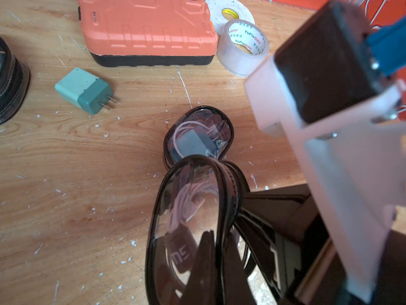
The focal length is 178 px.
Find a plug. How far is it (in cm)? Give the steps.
Location: (83, 93)
Endpoints: (75, 105), (93, 74)
Size in pixels = √((93 - 75)² + (105 - 74)²) = 36 px
Physical size ≈ 4.3 cm
Depth = focal length · physical size / size in pixels = 178 · 4.3 / 36 = 21.3 cm
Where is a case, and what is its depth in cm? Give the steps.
Location: (144, 23)
Endpoints: (80, 27), (213, 27)
Size in pixels = 213 - 80 = 133 px
Physical size ≈ 18.3 cm
Depth = focal length · physical size / size in pixels = 178 · 18.3 / 133 = 24.5 cm
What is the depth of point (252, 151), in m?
0.294
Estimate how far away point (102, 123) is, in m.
0.238
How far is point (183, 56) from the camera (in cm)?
29.3
